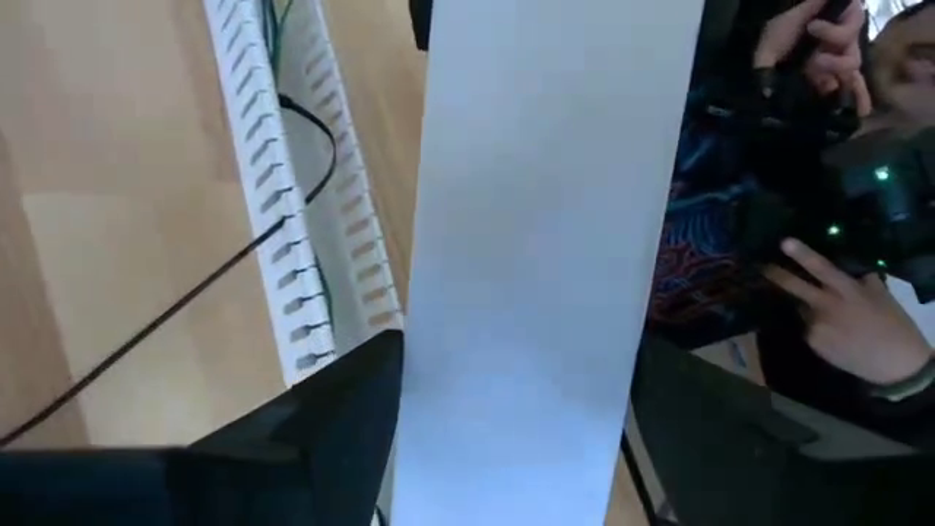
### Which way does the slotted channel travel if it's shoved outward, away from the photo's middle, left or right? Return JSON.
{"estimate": "left"}

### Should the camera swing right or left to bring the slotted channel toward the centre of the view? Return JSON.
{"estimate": "left"}

